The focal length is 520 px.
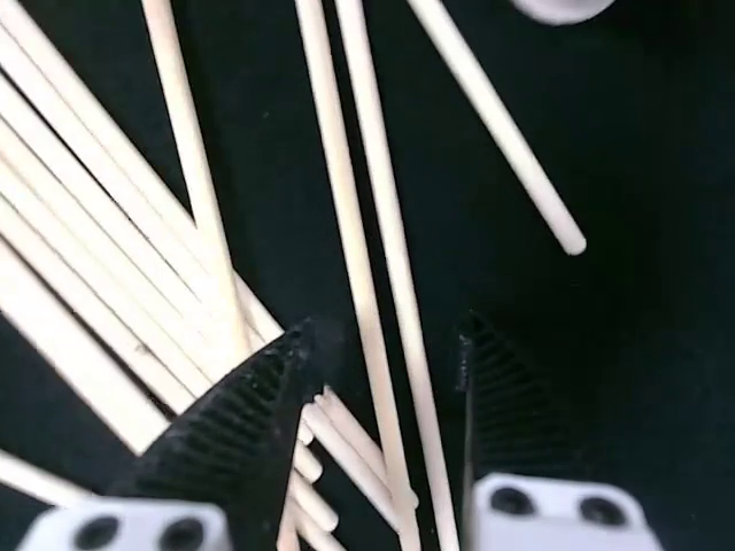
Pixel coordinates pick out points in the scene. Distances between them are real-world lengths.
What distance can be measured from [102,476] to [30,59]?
0.106m

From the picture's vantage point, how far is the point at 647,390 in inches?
6.21

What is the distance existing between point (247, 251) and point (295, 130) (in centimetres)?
3.2

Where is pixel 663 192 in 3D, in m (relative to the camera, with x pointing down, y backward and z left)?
(-0.021, -0.143, -0.083)

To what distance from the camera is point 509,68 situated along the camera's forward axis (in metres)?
0.130

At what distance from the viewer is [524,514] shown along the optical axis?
73mm

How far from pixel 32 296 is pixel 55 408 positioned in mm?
30

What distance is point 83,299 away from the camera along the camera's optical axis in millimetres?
128

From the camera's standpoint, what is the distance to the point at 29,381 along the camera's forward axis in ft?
0.433

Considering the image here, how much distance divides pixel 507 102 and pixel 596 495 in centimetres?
9.4

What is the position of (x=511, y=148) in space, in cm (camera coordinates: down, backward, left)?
(-3.0, -13.4, -3.9)

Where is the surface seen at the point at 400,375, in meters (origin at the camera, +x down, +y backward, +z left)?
(0.030, -0.146, -0.011)

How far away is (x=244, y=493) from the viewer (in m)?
0.082

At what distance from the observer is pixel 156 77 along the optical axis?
0.393 feet

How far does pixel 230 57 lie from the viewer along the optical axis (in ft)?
0.396

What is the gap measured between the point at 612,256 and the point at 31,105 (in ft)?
0.497

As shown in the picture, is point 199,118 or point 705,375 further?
point 705,375

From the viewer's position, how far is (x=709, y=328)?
6.12 inches

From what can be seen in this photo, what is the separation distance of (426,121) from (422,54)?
0.61 inches

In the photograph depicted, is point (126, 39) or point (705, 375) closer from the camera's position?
point (126, 39)

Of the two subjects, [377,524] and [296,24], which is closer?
[296,24]
